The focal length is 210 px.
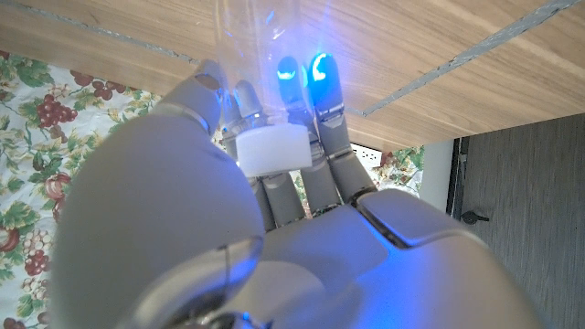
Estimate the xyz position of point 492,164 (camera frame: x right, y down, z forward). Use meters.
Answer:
(1.481, -0.028, 1.483)

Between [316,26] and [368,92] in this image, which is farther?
[368,92]

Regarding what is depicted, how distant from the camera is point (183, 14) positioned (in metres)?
0.267

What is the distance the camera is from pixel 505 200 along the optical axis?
4.467 feet

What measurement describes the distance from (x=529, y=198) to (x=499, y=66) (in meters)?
1.601

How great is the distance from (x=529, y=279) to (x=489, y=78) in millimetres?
1615

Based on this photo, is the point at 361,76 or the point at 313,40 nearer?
the point at 313,40

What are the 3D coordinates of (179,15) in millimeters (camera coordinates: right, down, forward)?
(-143, -187, 270)

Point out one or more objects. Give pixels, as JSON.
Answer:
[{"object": "medicine bottle", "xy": [266, 55]}, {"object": "white cap", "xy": [271, 148]}]

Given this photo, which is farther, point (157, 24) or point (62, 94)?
point (62, 94)

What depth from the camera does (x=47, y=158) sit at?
1.762 ft

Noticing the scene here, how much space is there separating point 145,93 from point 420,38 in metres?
0.671

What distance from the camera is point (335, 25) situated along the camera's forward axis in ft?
0.760

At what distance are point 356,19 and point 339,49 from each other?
0.049 metres

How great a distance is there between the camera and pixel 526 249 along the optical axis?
3.992 feet

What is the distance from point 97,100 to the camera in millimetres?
566

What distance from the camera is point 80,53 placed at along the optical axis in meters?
0.443

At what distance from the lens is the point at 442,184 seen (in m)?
1.830
